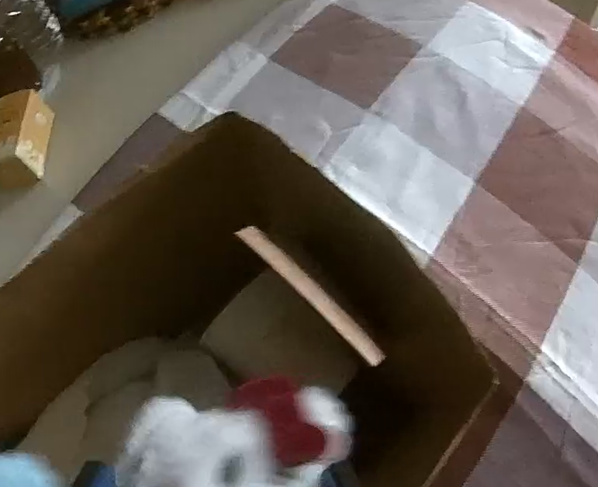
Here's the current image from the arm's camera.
depth from camera for pixel (534,26)
Use a full sentence.
=> Pixel (534,26) lies at roughly 16.6 inches from the camera.
What distance is pixel (511,124) from the camera at? Use a full sentence.
=> The picture puts pixel (511,124) at a depth of 14.6 inches.
What depth would a depth sensor at the camera report for pixel (260,332)? Use a full sentence.
=> Measured from the camera, pixel (260,332) is 9.7 inches away.
Which object lies further away from the lens, pixel (570,353) or pixel (0,319)? Use a full sentence.
=> Between pixel (570,353) and pixel (0,319), the one lying at greater depth is pixel (570,353).
how far apart pixel (0,319) and pixel (511,124)
Use a full sentence.
=> Taking depth into account, pixel (0,319) and pixel (511,124) are 15.3 inches apart.
what is distance between pixel (260,332) and pixel (570,353)
Use a full sentence.
=> distance from pixel (260,332) to pixel (570,353) is roughly 8.8 inches
Give me the depth of pixel (497,46). Use a full sentence.
=> From the viewpoint of this photo, pixel (497,46) is 16.1 inches away.
What distance separates pixel (530,158) from the camera? Use a full sentence.
=> Pixel (530,158) sits 14.1 inches from the camera.
